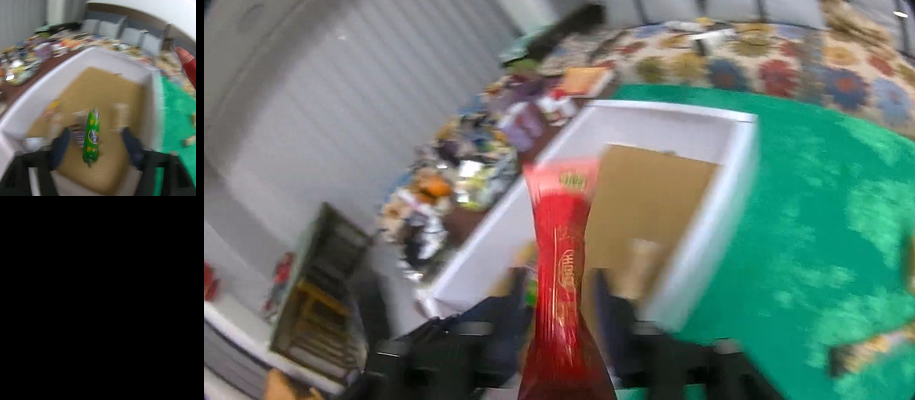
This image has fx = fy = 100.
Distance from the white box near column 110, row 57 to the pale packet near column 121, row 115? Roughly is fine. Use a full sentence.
Going straight from the pale packet near column 121, row 115 to the white box near column 110, row 57 covers 26 centimetres.

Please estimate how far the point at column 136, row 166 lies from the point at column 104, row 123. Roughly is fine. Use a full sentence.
The direct distance between the point at column 136, row 166 and the point at column 104, row 123 works out to 22 centimetres.

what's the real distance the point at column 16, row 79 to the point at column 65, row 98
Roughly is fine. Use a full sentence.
The straight-line distance between the point at column 16, row 79 and the point at column 65, row 98 is 36 centimetres.

